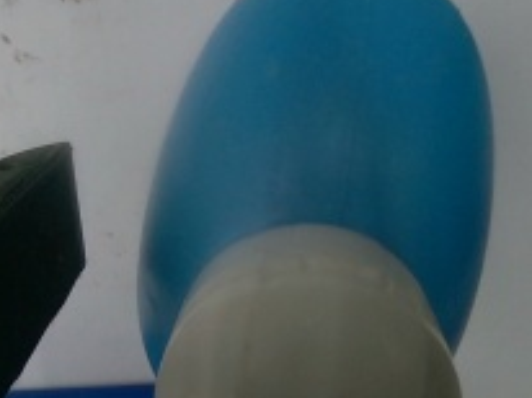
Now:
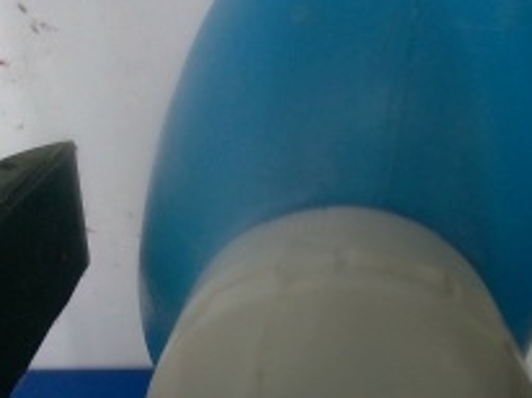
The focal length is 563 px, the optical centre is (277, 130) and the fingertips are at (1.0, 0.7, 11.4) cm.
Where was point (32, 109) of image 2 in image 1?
[14, 135]
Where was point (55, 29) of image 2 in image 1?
[38, 59]
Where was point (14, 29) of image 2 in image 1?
out of view
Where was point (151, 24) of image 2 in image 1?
[130, 54]
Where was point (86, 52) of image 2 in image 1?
[68, 81]
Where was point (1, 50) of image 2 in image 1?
out of view
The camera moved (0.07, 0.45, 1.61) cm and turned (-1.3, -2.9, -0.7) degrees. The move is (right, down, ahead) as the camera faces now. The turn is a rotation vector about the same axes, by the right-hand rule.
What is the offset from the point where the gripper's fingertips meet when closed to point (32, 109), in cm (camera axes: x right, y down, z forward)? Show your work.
Match in image 1: (14, 135)
Lens distortion: small
Corrected for the turn = (14, 135) rotated by (1.3, 2.9, 0.7) degrees = (48, 119)
Shift in x = 48 − 32 = 16 px
Pixels from centre = 48 − 277 = -229 px
Depth = (focal length × move right − pixels from centre × move ahead) ÷ shift = (563 × 0.07 − (-229) × 1.61) ÷ 16 = (39.41 − (-368.69)) ÷ 16 = 408.1 ÷ 16 = 25.5 cm
Right of the camera = (x − centre x) × depth ÷ focal length = (32 − 277) × 25.5 ÷ 563 = -11.1 cm
Down from the camera = (y − centre y) × depth ÷ focal length = (109 − 130) × 25.5 ÷ 563 = -1.0 cm
From the fingertips = (right, down, depth) − fingertips = (-11.1, -1.0, 25.5) − (1.0, 0.7, 11.4) = (-12.1, -1.7, 14.1) cm
Between the fingers? no
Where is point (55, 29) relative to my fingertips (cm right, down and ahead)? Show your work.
Match in image 1: (38, 59)
Lens distortion: small
Corrected for the turn = (38, 59) rotated by (1.3, 2.9, 0.7) degrees = (71, 45)
Shift in x = 71 − 55 = 16 px
Pixels from centre = 71 − 277 = -206 px
Depth = (focal length × move right − pixels from centre × move ahead) ÷ shift = (563 × 0.07 − (-206) × 1.61) ÷ 16 = (39.41 − (-331.66)) ÷ 16 = 371.07 ÷ 16 = 23.2 cm
Right of the camera = (x − centre x) × depth ÷ focal length = (55 − 277) × 23.2 ÷ 563 = -9.1 cm
Down from the camera = (y − centre y) × depth ÷ focal length = (29 − 130) × 23.2 ÷ 563 = -4.2 cm
From the fingertips = (right, down, depth) − fingertips = (-9.1, -4.2, 23.2) − (1.0, 0.7, 11.4) = (-10.1, -4.9, 11.8) cm
Between the fingers? no
